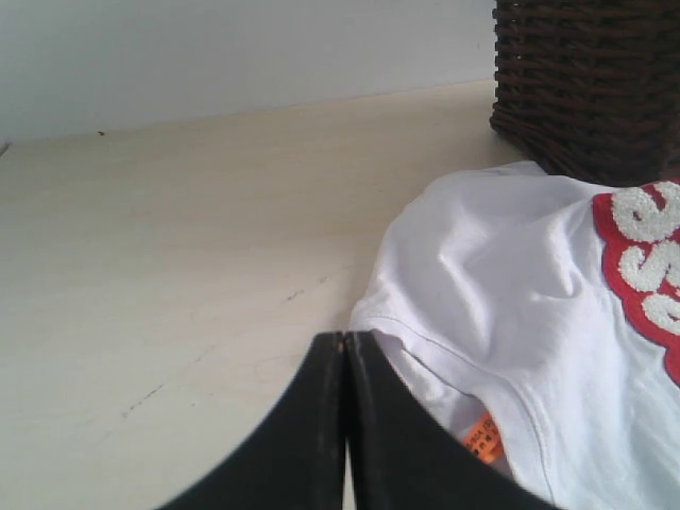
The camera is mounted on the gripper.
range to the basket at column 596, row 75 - 38.7 cm
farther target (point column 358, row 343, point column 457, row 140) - Point column 457, row 140
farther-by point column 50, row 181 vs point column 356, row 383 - 47.5 cm
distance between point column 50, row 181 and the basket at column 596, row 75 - 53.3 cm
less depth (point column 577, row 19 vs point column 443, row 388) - Point column 443, row 388
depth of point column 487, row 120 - 57.5 cm
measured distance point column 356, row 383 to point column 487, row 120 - 53.0 cm
